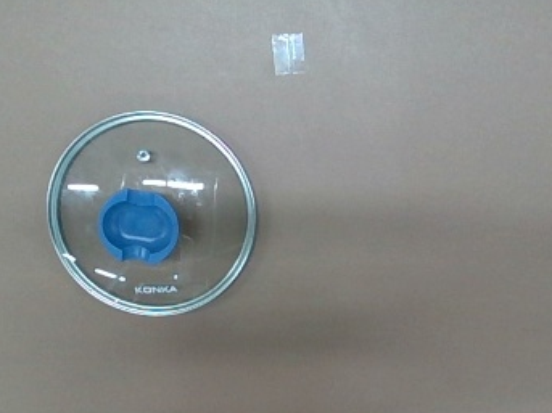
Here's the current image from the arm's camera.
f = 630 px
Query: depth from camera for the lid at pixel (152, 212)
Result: 18.5 inches
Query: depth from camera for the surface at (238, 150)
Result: 20.2 inches
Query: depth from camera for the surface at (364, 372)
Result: 21.4 inches
